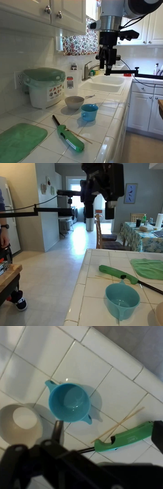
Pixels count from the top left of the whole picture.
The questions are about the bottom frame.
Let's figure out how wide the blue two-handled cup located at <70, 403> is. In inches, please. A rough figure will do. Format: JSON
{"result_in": 4}
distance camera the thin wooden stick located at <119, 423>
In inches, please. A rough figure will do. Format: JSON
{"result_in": 18}
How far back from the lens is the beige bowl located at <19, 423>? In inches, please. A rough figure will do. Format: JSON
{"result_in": 19}
